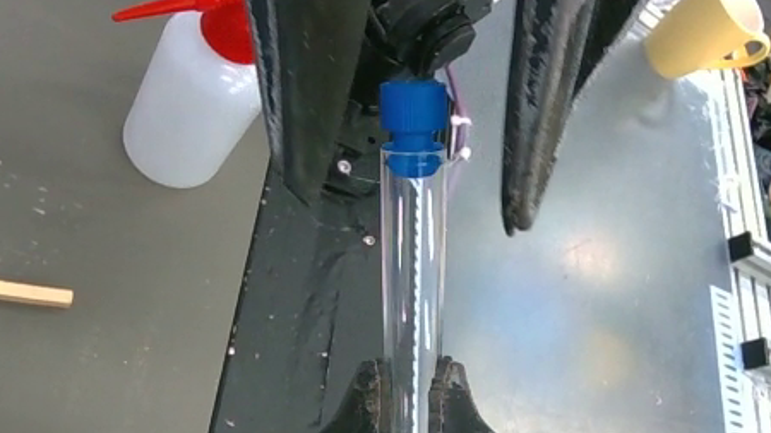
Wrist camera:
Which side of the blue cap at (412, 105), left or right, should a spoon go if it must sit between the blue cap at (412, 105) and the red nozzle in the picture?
Left.

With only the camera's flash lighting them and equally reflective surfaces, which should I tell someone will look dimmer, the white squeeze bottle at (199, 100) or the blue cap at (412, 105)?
The white squeeze bottle.

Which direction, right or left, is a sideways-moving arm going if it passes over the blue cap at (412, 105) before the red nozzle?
Left.

